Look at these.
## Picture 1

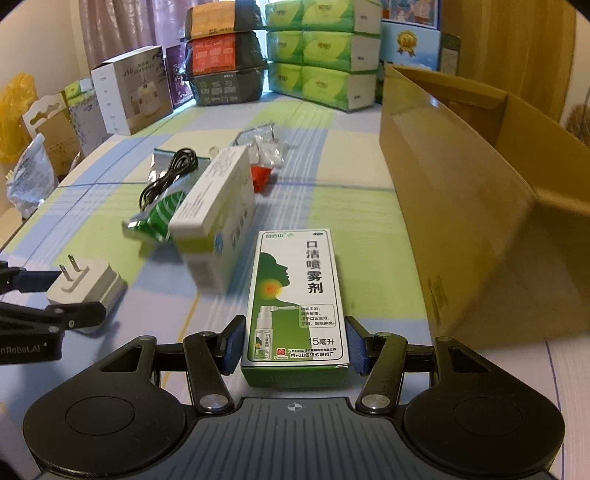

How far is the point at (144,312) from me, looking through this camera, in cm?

19.7

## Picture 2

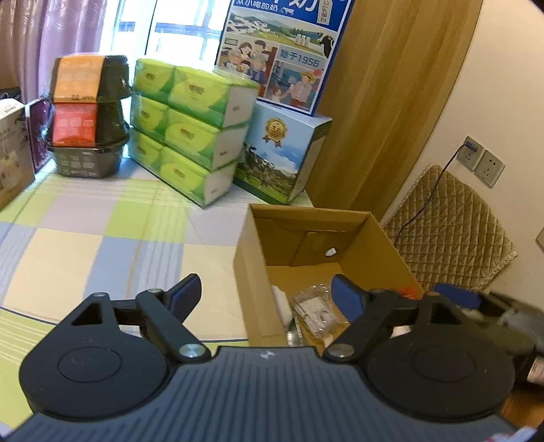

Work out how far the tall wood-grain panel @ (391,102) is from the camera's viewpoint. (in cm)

62.3

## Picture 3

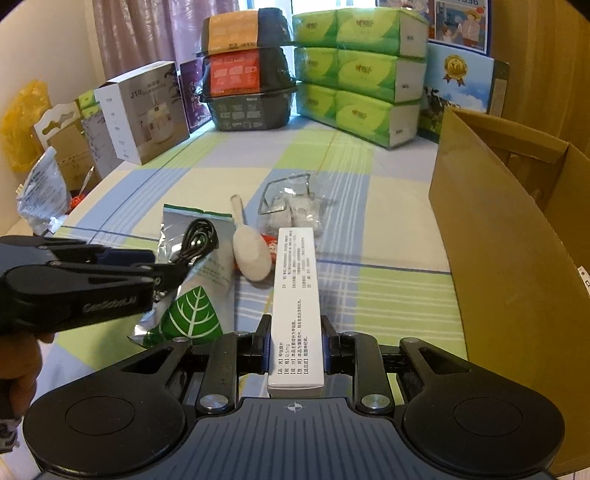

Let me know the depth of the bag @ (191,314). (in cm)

19.1

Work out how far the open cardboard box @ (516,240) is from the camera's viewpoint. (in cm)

12.5

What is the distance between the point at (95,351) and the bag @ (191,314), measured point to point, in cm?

12.2

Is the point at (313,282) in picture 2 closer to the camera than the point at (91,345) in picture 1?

No.

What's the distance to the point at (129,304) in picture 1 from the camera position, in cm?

20.2

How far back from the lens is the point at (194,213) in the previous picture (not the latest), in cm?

47.6

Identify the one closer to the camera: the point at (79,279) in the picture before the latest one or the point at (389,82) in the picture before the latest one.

point at (79,279) in the picture before the latest one

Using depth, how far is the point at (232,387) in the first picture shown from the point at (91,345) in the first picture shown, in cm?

13.3

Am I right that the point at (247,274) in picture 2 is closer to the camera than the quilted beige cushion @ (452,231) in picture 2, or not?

Yes.

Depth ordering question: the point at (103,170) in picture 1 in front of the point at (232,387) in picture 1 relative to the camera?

No.

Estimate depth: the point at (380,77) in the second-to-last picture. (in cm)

56.3

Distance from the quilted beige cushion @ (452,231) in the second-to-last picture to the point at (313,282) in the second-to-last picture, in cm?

50.4

